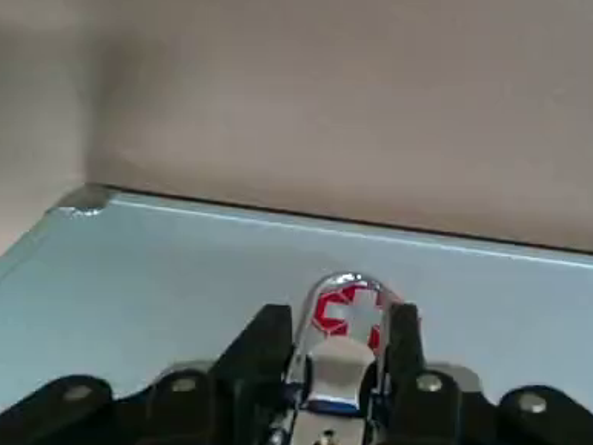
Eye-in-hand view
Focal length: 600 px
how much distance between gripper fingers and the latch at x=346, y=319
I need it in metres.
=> 0.016 metres, roughly.
